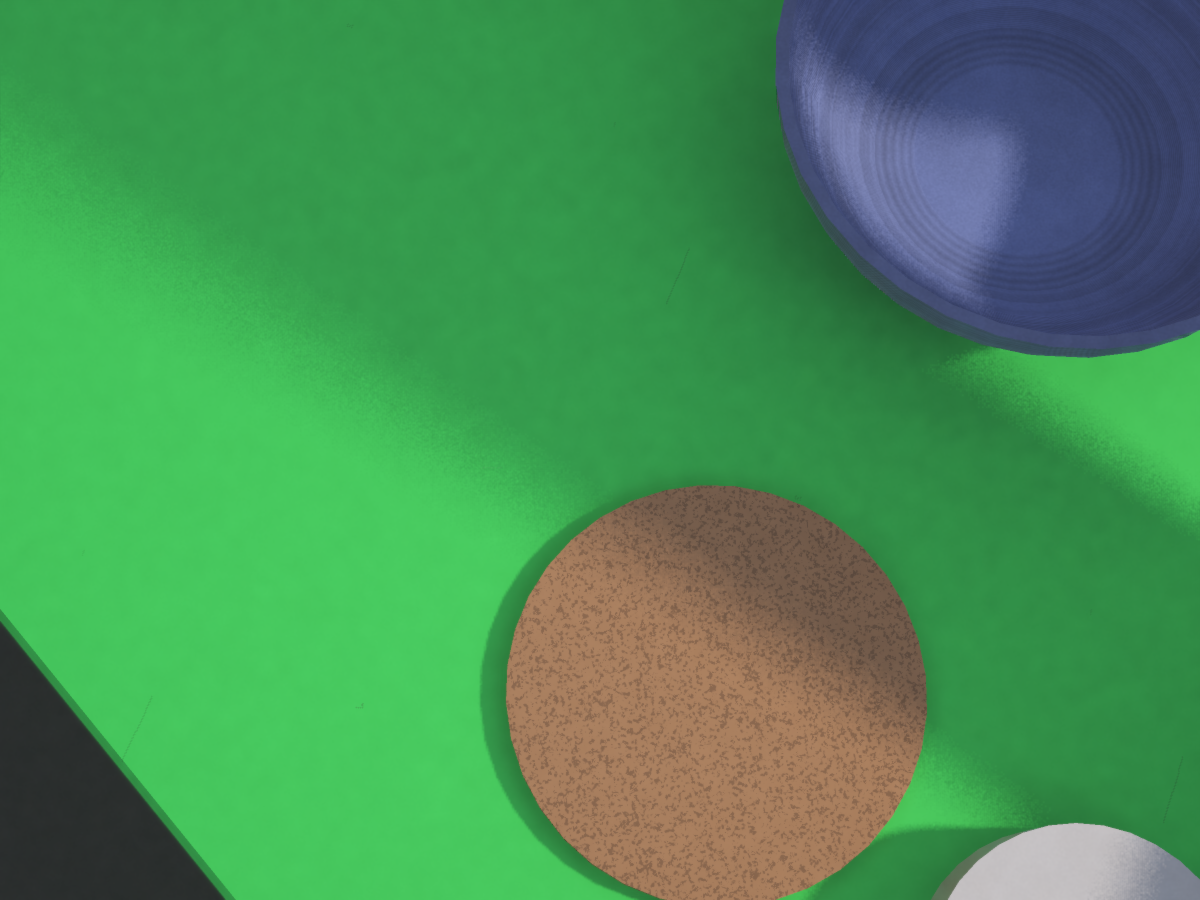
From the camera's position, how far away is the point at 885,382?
422 millimetres

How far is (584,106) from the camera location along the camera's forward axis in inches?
17.38

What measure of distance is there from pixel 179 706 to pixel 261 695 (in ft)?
0.063

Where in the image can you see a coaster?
[716,695]

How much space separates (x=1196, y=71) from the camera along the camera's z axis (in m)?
0.431

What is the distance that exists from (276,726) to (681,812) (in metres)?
0.096

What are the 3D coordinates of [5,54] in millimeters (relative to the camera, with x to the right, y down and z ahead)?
(-155, -103, 442)

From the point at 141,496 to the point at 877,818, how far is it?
190 millimetres

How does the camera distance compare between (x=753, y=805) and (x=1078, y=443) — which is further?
(x=1078, y=443)

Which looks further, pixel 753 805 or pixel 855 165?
pixel 855 165

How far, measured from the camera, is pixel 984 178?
43.3 cm

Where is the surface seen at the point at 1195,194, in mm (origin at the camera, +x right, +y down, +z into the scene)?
(149, -64, 426)

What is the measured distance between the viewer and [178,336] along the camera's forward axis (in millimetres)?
422

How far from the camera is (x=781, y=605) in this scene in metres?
0.402

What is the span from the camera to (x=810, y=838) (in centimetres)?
38.7

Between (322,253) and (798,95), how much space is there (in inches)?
4.91

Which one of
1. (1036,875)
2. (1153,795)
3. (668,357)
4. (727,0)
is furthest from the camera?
(727,0)

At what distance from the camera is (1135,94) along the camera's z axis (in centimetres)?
43.9
